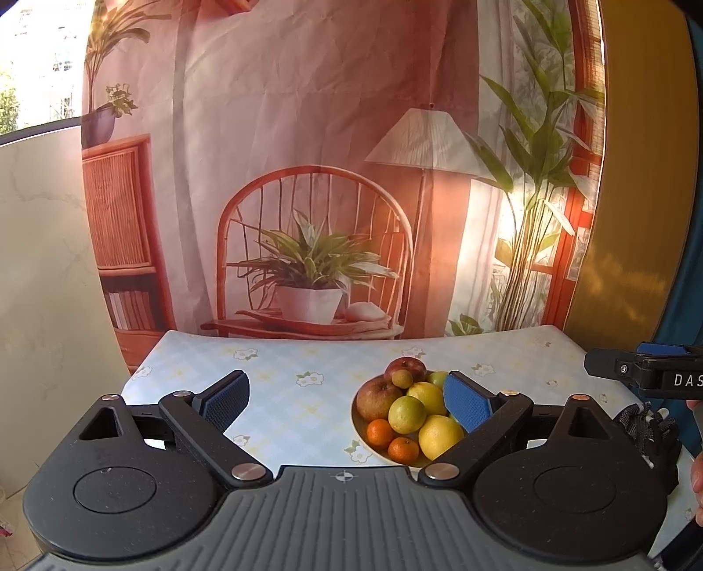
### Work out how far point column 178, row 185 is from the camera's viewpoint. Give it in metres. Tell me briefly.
The camera depth at point column 178, row 185 is 0.561 meters.

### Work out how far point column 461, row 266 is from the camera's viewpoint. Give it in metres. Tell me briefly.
The camera depth at point column 461, row 266 is 0.699 meters.

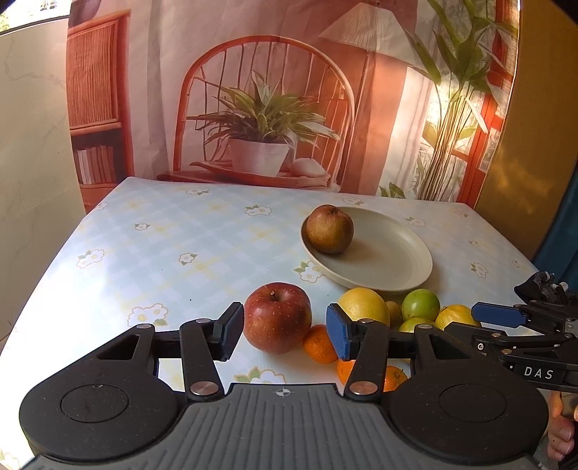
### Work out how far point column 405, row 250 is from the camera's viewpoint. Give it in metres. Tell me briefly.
The camera depth at point column 405, row 250 is 0.393 meters.

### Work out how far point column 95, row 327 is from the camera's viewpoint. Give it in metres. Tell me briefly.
The camera depth at point column 95, row 327 is 0.225 meters.

